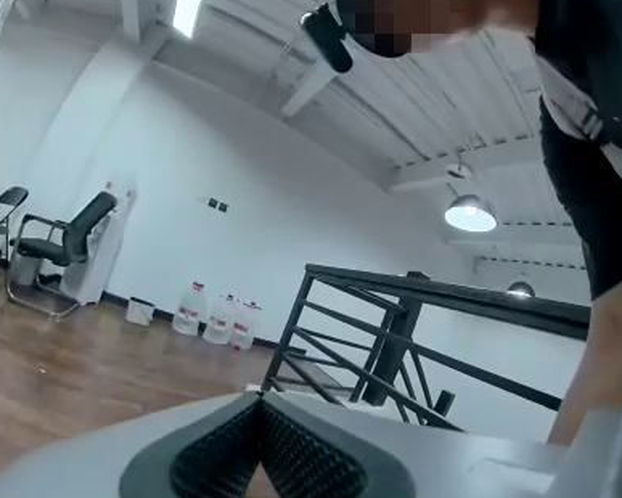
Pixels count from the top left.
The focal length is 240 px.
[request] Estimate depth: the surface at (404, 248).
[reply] 381cm.
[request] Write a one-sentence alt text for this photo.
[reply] A tilted view of a white-walled room with a wooden floor, a dark railing, an office chair and a person leaning in at the right.
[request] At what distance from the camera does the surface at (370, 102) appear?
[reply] 256cm.
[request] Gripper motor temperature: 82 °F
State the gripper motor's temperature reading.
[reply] 82 °F
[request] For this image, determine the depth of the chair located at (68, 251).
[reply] 107cm.
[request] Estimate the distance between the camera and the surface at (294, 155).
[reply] 285cm.
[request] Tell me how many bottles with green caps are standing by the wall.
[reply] None; the bottles' caps are red.
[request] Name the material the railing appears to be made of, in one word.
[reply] Metal
